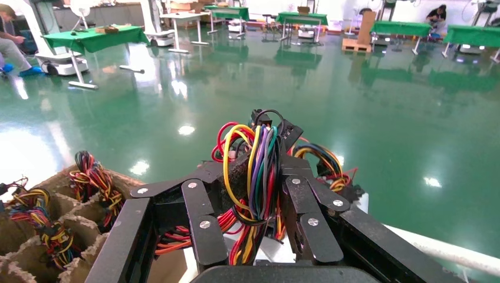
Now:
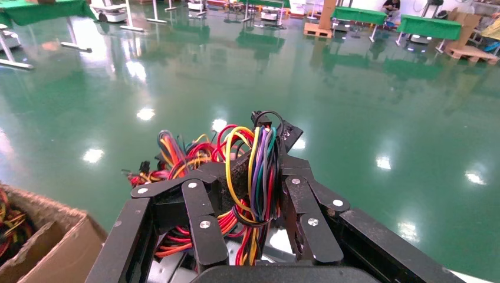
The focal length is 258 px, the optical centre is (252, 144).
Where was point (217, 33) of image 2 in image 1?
[255, 52]
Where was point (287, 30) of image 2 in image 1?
[324, 47]
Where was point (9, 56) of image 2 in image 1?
[80, 78]
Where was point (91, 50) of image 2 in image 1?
[143, 72]
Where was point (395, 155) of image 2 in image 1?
[446, 170]
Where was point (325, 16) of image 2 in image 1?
[364, 31]
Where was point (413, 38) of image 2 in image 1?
[463, 49]
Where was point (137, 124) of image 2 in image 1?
[179, 138]
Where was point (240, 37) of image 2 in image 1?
[277, 55]
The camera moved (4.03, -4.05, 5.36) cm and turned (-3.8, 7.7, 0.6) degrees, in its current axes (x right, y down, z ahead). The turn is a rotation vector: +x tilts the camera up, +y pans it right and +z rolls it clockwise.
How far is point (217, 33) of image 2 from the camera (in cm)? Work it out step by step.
In image 1: (255, 52)
Lens distortion: small
With the camera's turn undone = (255, 52) rotated by (3.8, -7.7, -0.6) degrees = (219, 32)
Disparity in x = 219 − 217 = 2 px, too small to triangulate
Depth ≈ 515.6 cm
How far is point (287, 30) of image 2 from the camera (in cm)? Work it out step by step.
In image 1: (324, 47)
Lens distortion: small
With the camera's turn undone = (324, 47) rotated by (3.8, -7.7, -0.6) degrees = (288, 29)
Disparity in x = 288 − 287 = 1 px, too small to triangulate
Depth ≈ 592.3 cm
